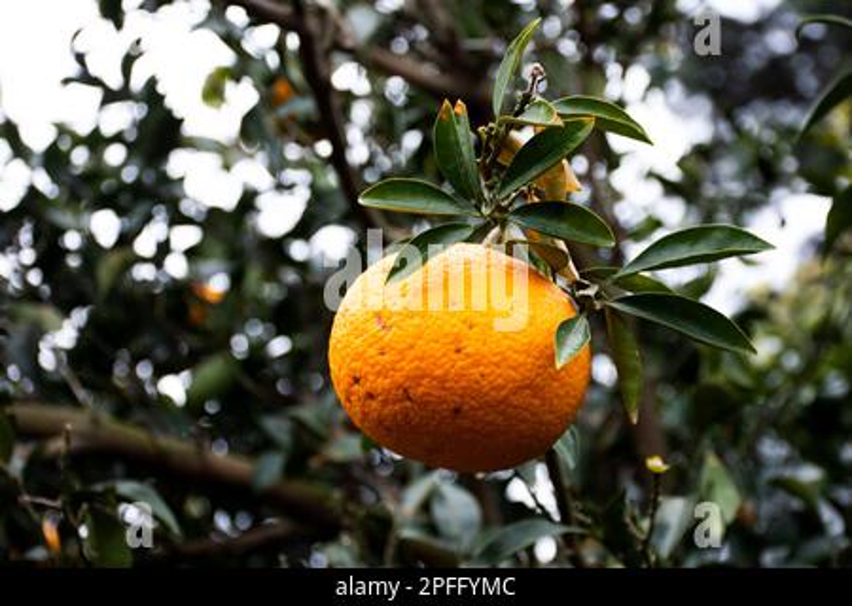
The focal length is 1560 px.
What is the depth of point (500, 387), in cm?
48.7
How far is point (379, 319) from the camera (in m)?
0.496
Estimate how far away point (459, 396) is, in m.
0.486
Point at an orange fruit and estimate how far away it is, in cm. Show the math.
Position in the image: (457, 360)
Endpoints: (332, 334), (585, 387)
Apparent size = √((585 - 332)² + (387 - 334)²) = 258 px
Real size ≈ 8.2 cm
Distance = focal length × real size / apparent size = 1560 × 8.2 / 258 = 49.6 cm
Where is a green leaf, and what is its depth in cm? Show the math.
Position in the image: (695, 249)
Endpoints: (618, 273), (771, 245)
Apparent size = √((771 - 618)² + (273 - 245)²) = 156 px
Real size ≈ 5.1 cm
Distance = focal length × real size / apparent size = 1560 × 5.1 / 156 = 51.0 cm
